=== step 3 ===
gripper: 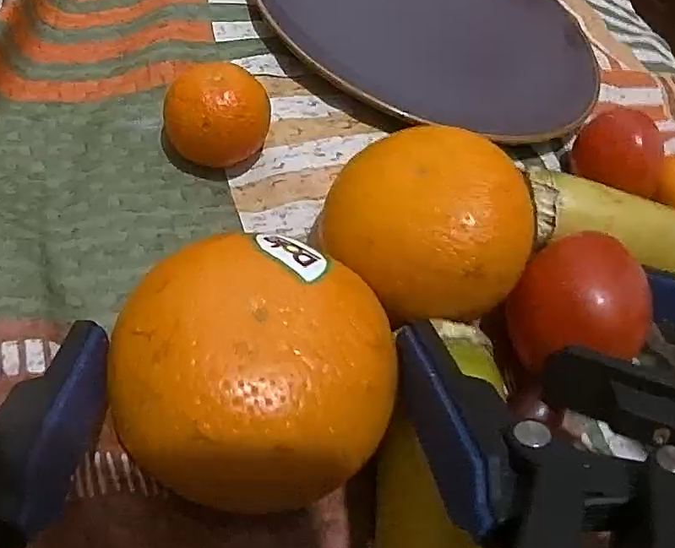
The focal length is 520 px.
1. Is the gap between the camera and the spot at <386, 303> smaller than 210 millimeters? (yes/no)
yes
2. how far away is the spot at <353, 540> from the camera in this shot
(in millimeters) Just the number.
123
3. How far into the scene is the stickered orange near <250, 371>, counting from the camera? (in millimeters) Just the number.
95
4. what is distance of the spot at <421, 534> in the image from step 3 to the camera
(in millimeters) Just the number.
104
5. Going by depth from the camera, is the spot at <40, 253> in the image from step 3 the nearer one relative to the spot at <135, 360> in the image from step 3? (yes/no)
no
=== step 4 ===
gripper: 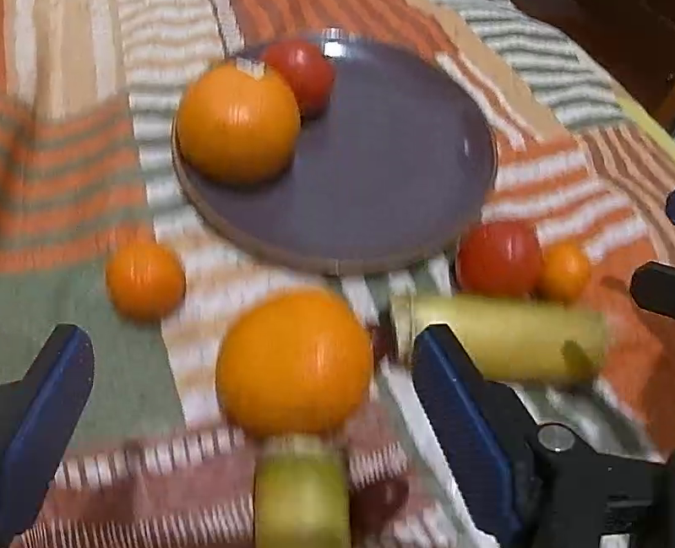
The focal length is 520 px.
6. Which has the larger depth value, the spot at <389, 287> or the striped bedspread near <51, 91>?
striped bedspread near <51, 91>
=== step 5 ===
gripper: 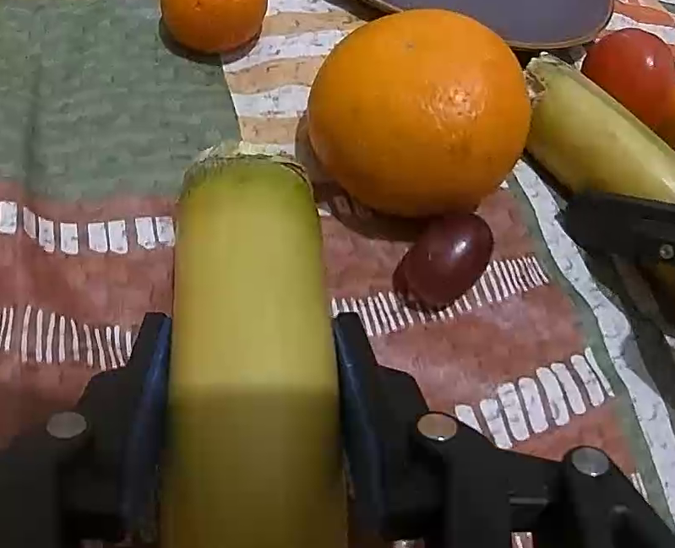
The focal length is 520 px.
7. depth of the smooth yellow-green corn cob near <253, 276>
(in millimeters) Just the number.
106
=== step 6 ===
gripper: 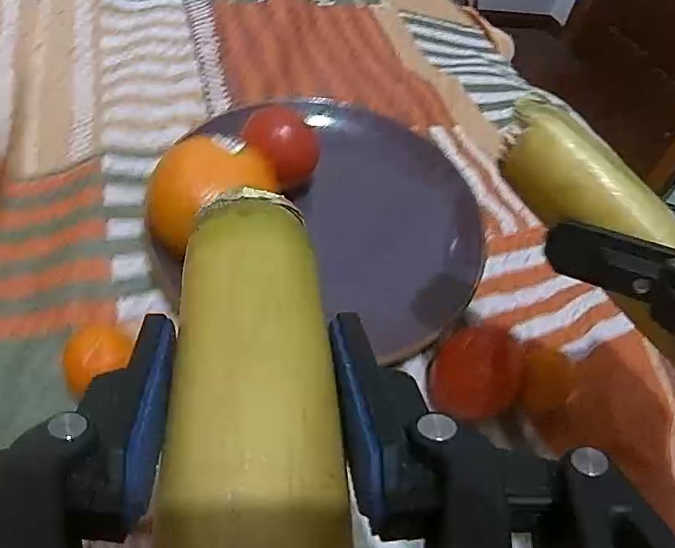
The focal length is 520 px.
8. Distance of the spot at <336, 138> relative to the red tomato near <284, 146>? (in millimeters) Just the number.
65
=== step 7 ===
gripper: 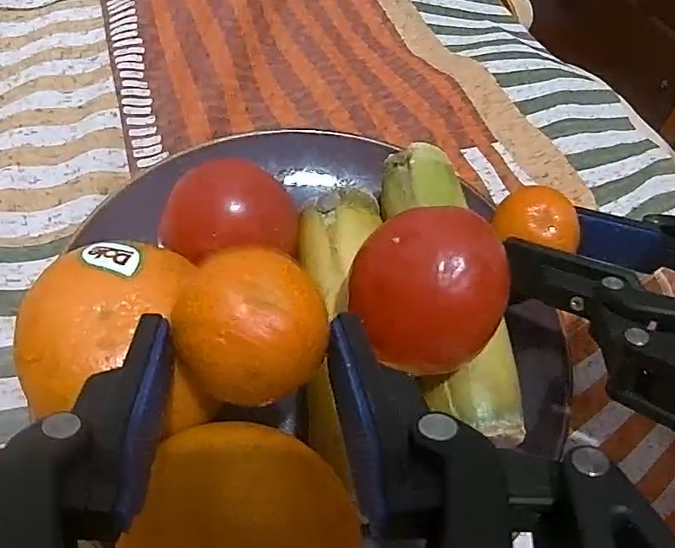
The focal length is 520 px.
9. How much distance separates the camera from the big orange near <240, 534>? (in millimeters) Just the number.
100
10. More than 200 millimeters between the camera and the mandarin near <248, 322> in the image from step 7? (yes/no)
no
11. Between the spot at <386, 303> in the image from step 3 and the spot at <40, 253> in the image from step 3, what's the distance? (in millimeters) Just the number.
100
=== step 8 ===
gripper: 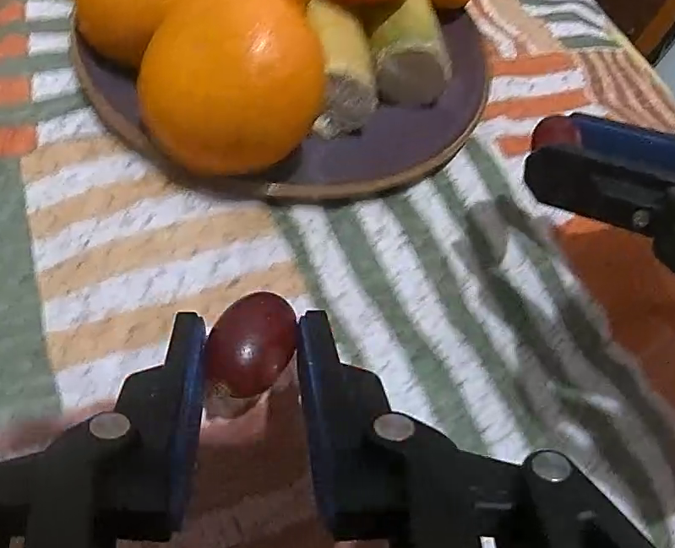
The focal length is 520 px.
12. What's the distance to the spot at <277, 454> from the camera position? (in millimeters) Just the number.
143
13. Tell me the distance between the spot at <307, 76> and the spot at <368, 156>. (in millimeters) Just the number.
53
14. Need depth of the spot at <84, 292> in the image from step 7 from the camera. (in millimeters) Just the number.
126
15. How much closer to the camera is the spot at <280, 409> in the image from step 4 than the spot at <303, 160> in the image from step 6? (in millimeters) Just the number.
103
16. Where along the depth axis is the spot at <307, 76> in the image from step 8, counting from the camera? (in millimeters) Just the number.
149
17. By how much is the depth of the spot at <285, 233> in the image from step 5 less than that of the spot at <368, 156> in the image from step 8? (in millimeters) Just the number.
81
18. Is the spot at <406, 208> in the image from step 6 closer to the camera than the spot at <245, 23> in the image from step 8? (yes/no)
no
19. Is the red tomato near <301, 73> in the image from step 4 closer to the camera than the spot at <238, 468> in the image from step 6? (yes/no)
no
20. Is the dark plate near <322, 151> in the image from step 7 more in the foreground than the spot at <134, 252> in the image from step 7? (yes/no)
no
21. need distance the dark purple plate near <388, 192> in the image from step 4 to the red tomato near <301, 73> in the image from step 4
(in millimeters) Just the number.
87
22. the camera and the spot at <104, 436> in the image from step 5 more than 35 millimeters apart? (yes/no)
yes
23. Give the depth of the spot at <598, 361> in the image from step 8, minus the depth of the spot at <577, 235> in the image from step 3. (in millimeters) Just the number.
30
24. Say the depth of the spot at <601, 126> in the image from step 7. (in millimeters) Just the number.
314
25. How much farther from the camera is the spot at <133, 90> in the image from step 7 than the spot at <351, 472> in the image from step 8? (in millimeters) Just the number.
153
